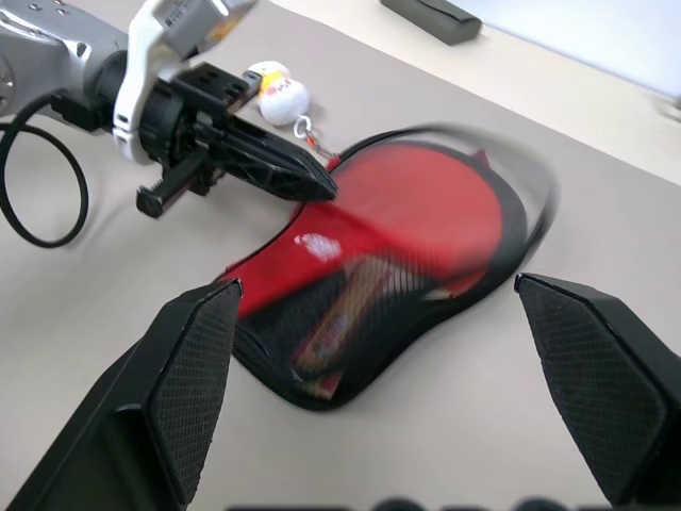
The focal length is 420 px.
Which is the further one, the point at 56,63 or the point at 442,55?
the point at 442,55

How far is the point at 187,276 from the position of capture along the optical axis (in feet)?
1.004

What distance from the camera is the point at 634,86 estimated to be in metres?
0.578

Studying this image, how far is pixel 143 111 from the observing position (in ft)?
0.793

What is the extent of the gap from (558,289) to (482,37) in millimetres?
641

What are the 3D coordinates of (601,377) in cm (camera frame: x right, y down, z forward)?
(4.6, 2.1, 7.2)

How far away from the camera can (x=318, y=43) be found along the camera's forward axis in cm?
54.2

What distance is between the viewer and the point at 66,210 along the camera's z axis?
33.3 centimetres

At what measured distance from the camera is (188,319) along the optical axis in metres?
0.075

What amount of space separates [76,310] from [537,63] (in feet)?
2.071

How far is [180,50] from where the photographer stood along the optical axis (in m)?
0.228

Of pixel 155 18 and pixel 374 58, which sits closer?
pixel 155 18

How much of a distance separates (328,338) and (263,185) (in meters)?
0.102

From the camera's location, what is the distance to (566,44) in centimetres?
63.7

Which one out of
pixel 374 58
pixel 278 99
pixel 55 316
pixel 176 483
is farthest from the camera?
pixel 374 58

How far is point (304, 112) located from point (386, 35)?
253 mm

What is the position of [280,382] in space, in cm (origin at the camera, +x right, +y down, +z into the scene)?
(-3.3, 7.8, 25.7)
